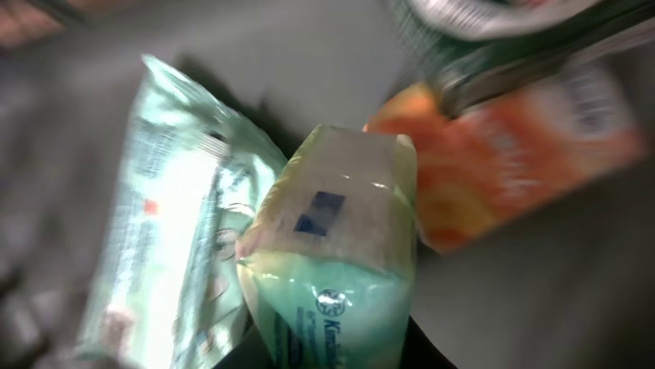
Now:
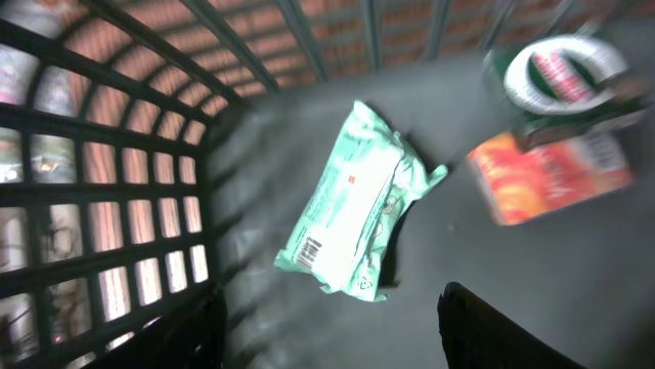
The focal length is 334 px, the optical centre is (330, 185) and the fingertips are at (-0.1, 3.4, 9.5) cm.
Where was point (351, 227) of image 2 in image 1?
[168, 292]
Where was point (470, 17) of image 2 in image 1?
out of view
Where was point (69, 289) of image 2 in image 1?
out of view
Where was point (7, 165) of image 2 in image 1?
out of view
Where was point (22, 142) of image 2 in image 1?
out of view
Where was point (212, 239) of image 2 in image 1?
out of view
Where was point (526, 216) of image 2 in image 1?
[464, 237]
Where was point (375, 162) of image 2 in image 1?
[182, 173]
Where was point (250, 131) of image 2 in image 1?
out of view
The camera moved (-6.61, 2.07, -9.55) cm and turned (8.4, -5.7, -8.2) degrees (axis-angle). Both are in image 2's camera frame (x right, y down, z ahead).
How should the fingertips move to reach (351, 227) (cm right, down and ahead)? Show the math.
In image 1: (168, 292)
Lens distortion: small
Without the rotation = (168, 292) rotated by (-8.4, 5.7, 8.2) degrees = (183, 320)
Shift in x = 183 - 351 = -168 px
Pixels from centre = 183 - 330 = -147 px
Depth = (focal length · move right - pixels from centre · move ahead) / shift = (334 · (-6.61) - (-147) · (-9.55)) / (-168) = (-2207.74 - 1403.85) / (-168) = -3611.59 / (-168) = 21.5 cm
Right of the camera = (x - centre x) · depth / focal length = (351 - 330) · 21.5 / 334 = 1.4 cm
Down from the camera = (y - centre y) · depth / focal length = (227 - 185) · 21.5 / 334 = 2.7 cm
Offset = (right, down, depth) - fingertips = (1.4, 2.7, 21.5) - (-0.1, 3.4, 9.5) = (1.5, -0.7, 12.0) cm
Between the fingers? no
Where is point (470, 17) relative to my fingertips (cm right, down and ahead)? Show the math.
In image 1: out of view, so can't triangulate
Depth ≈ 18.0 cm
Right of the camera = (x - centre x) · depth / focal length = (470 - 330) · 18.0 / 334 = 7.5 cm
Down from the camera = (y - centre y) · depth / focal length = (17 - 185) · 18.0 / 334 = -9.1 cm
Offset = (right, down, depth) - fingertips = (7.5, -9.1, 18.0) - (-0.1, 3.4, 9.5) = (7.6, -12.5, 8.5) cm
Between the fingers? no
